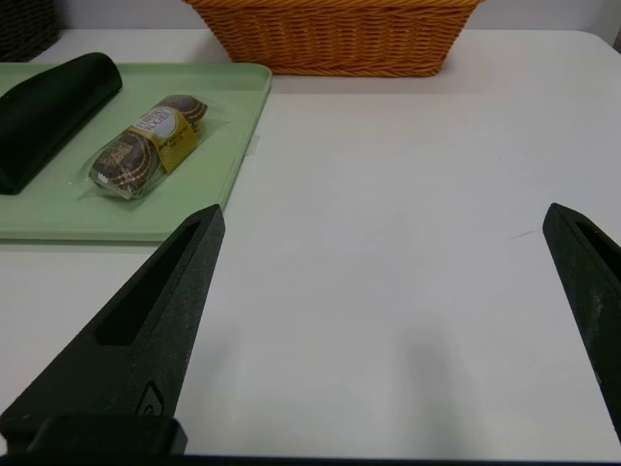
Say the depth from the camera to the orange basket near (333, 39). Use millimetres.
The camera is 419 mm from the orange basket near (333, 39).
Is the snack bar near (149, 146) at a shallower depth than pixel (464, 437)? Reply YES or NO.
NO
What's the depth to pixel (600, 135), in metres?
Somewhere near 0.341 m.
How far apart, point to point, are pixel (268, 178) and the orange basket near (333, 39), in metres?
Roughly 0.188 m in a straight line.
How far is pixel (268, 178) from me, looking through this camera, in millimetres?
Depth: 322 mm.
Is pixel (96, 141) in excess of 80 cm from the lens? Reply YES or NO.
NO
